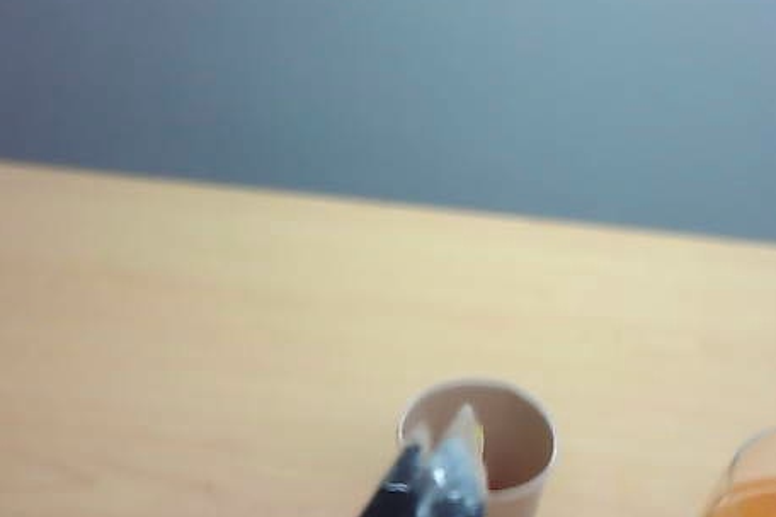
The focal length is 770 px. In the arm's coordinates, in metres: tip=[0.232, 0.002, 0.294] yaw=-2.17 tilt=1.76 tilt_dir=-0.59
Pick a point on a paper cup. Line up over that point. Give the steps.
Paper cup: pixel (519, 443)
Spot straight below the gripper: below the image
Offset right in the image: about 0.028 m
Offset up in the image: about 0.243 m
Image right, in the arm's axes = (cos(yaw), sin(yaw)) = (cos(-2.17), sin(-2.17)) = (-0.564, -0.826)
Image up, in the arm's axes = (-sin(yaw), cos(yaw)) = (0.826, -0.564)
Move = offset right * image right + offset up * image up = 0.028 * (-0.564, -0.826) + 0.243 * (0.826, -0.564) = (0.185, -0.160) m
Goal = tip + move = (0.232, 0.002) + (0.185, -0.160) = (0.417, -0.158) m
Distance to move = sqrt(0.185^2 + (-0.160)^2) = 0.245 m
Lined up to begin with (within 0.02 m)? 0.245 >= 0.02, so no
